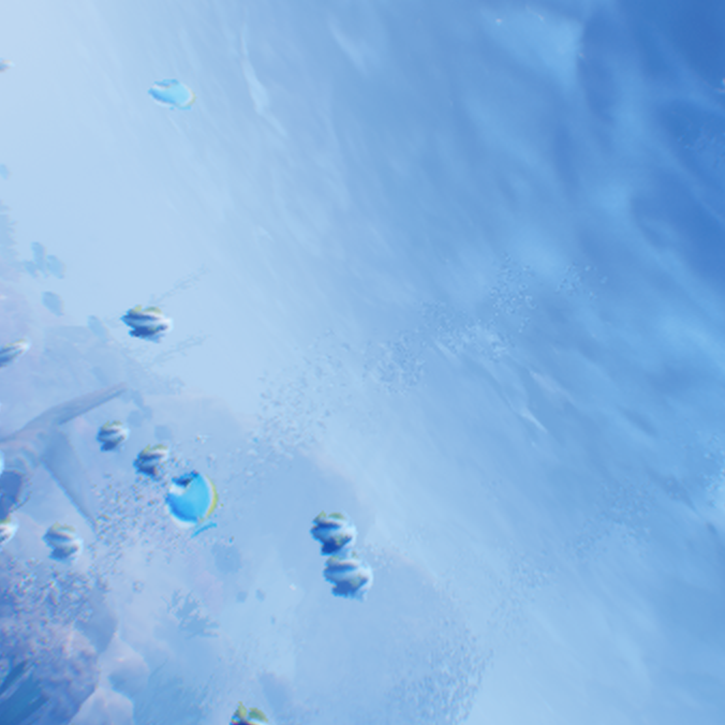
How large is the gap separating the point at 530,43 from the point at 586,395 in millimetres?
9095

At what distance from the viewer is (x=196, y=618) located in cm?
2065

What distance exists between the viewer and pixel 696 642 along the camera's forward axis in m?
19.7

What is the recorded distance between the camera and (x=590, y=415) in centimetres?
1785

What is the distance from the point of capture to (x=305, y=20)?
1975cm

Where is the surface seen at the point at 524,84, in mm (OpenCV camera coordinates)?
(3279, -5597, 13059)

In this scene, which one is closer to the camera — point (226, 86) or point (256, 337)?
point (226, 86)

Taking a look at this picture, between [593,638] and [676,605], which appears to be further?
[593,638]

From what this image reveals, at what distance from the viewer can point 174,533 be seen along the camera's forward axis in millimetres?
24264

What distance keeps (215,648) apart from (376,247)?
44.3ft

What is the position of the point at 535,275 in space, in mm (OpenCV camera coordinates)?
(4349, -2183, 16508)

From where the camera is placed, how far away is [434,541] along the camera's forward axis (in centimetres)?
4165

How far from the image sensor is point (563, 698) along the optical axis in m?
35.8

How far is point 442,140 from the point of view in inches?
662

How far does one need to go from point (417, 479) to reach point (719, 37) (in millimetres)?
30392

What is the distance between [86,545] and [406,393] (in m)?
14.4

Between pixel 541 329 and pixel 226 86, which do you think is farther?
pixel 226 86

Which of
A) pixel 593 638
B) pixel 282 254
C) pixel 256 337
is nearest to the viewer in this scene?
pixel 593 638

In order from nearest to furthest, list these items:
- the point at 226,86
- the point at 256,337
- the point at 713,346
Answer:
the point at 713,346 < the point at 226,86 < the point at 256,337

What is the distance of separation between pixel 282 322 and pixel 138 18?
18825mm

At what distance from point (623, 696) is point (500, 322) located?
18.1m

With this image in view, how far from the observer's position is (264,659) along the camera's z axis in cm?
4560

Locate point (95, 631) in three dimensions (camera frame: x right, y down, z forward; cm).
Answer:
(-470, 481, 1379)
